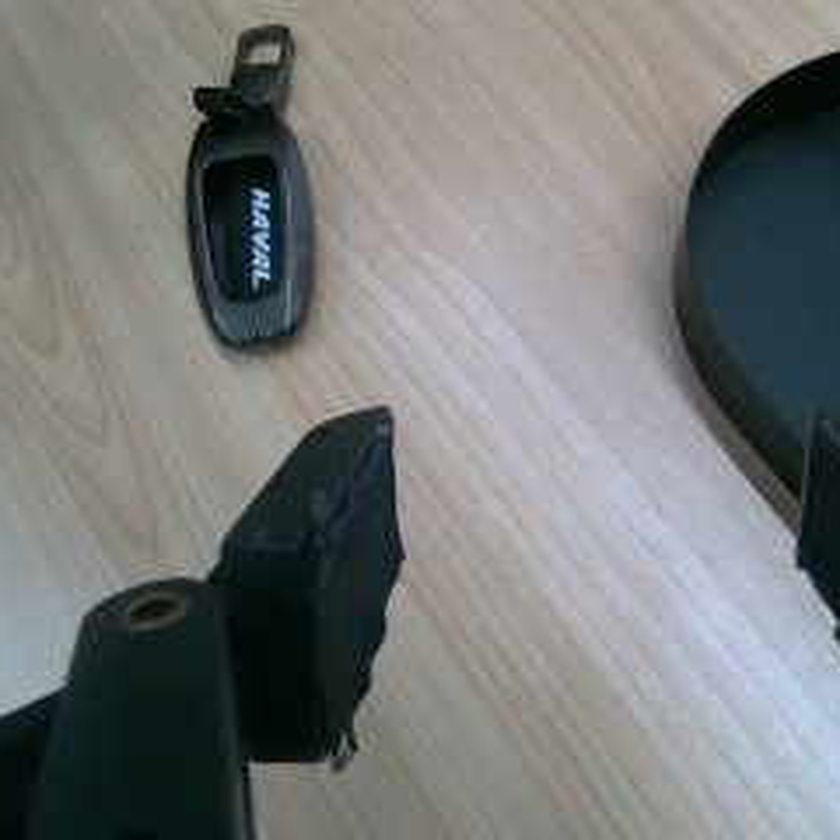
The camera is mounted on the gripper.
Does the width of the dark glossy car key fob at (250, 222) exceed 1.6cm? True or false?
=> true
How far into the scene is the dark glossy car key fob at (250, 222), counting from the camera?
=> approx. 25.1cm
